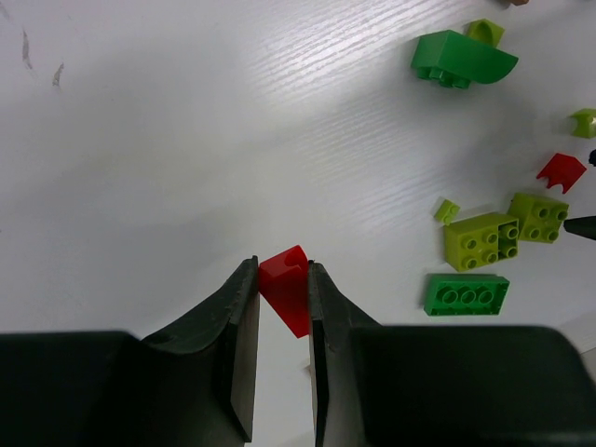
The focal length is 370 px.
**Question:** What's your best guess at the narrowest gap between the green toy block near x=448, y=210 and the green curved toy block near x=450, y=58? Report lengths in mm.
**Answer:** approximately 78 mm

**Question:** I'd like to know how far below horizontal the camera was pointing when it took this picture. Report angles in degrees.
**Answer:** approximately 67°

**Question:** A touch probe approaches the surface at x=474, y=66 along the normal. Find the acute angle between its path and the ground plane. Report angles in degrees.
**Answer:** approximately 88°

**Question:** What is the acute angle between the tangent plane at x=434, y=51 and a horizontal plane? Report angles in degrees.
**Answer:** approximately 86°

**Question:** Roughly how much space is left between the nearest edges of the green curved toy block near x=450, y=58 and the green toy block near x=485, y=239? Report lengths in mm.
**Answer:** approximately 95 mm

